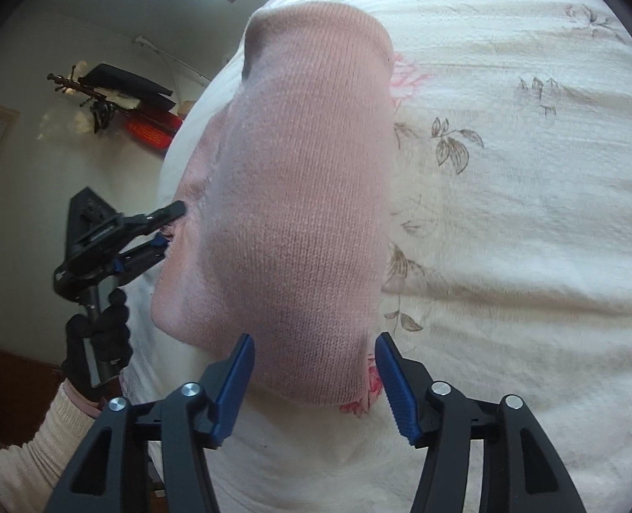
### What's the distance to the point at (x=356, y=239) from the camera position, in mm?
Its depth is about 126 millimeters.

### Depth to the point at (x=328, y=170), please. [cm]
12.2 centimeters, roughly.

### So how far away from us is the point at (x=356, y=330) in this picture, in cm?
About 12.9 centimeters.

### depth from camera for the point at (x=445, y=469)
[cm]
That's 4.1 centimeters.

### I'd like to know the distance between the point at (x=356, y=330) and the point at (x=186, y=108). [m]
2.413 meters

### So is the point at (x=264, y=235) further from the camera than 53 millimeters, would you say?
Yep

